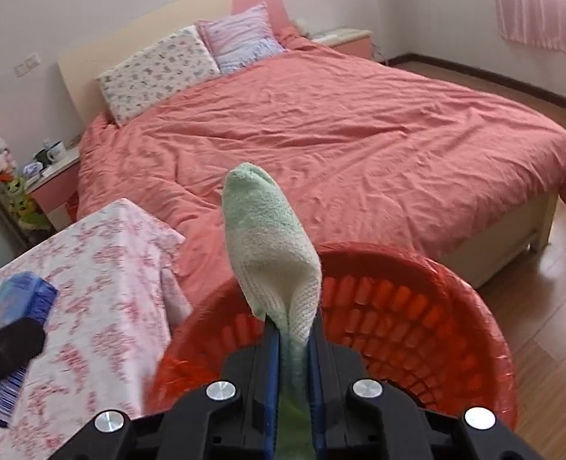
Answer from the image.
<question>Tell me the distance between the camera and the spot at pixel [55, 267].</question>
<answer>433 millimetres</answer>
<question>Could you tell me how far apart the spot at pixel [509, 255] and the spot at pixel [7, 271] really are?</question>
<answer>1277 millimetres</answer>
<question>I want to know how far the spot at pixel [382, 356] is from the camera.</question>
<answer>393 millimetres</answer>
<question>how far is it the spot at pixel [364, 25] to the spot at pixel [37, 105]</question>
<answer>2422 millimetres</answer>
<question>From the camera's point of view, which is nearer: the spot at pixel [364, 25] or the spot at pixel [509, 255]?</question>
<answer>the spot at pixel [509, 255]</answer>
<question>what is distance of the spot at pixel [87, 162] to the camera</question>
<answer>1542 millimetres</answer>
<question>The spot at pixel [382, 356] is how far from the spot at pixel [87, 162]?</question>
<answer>1628 millimetres</answer>
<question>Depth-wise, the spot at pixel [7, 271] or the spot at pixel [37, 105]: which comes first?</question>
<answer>the spot at pixel [7, 271]</answer>
